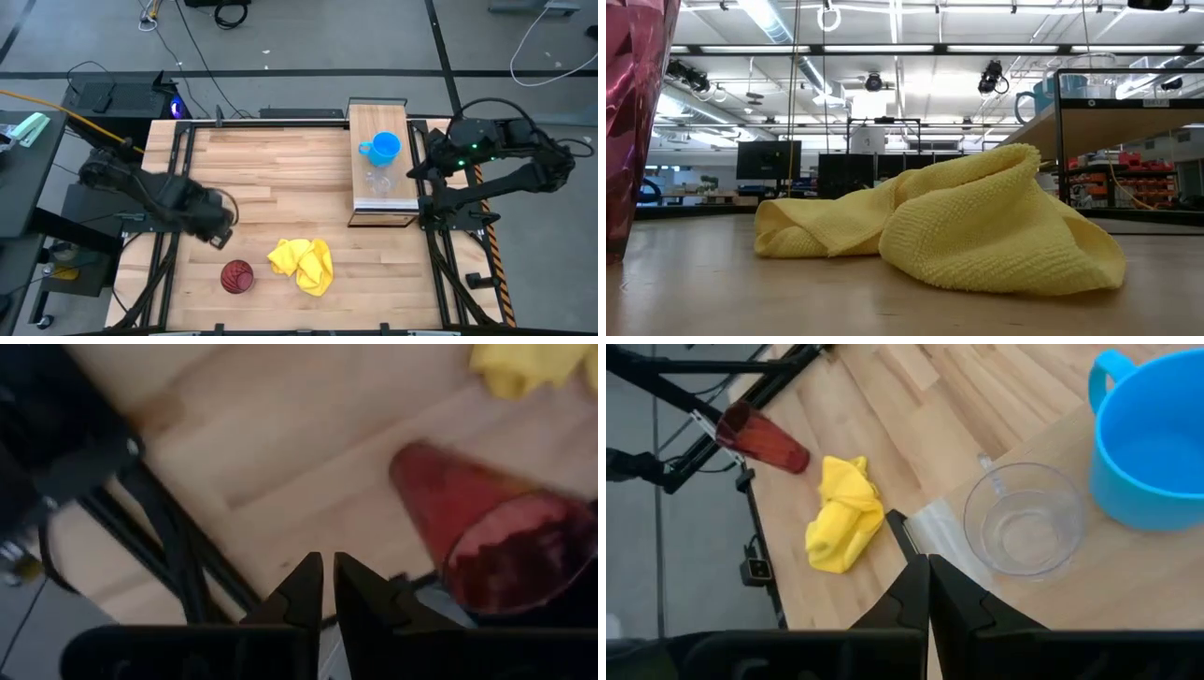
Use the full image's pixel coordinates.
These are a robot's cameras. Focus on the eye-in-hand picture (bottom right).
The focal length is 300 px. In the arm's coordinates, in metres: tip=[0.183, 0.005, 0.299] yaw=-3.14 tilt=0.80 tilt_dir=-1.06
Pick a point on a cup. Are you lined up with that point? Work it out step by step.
Cup: pixel (1023, 521)
Going straight down, the gripper lands at: (1025, 600)
Gap right in the picture ≈ 0.020 m
Gap up in the picture ≈ 0.060 m
Picture right, in the arm's axes = (cos(yaw), sin(yaw)) = (cos(-3.14), sin(-3.14)) = (-1.000, -0.002)
Picture up, in the arm's axes = (-sin(yaw), cos(yaw)) = (0.002, -1.000)
Move = gap right × picture right + gap up × picture up = 0.020 × (-1.000, -0.002) + 0.060 × (0.002, -1.000) = (-0.020, -0.060) m
Target = tip + move = (0.183, 0.005) + (-0.020, -0.060) = (0.163, -0.055) m
Length of the move = √((-0.020)² + (-0.060)²) = 0.063 m
Lined up (within 0.02 m)? 0.063 ≥ 0.02, so no
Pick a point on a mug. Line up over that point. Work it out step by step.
Mug: pixel (1153, 446)
Going straight down, the gripper lands at: (1025, 600)
Gap right in the picture ≈ 0.119 m
Gap up in the picture ≈ 0.102 m
Picture right, in the arm's axes = (cos(yaw), sin(yaw)) = (cos(-3.14), sin(-3.14)) = (-1.000, -0.002)
Picture up, in the arm's axes = (-sin(yaw), cos(yaw)) = (0.002, -1.000)
Move = gap right × picture right + gap up × picture up = 0.119 × (-1.000, -0.002) + 0.102 × (0.002, -1.000) = (-0.119, -0.102) m
Target = tip + move = (0.183, 0.005) + (-0.119, -0.102) = (0.064, -0.097) m
Length of the move = √((-0.119)² + (-0.102)²) = 0.157 m
Lined up before moving (within 0.02 m)? 0.157 ≥ 0.02, so no
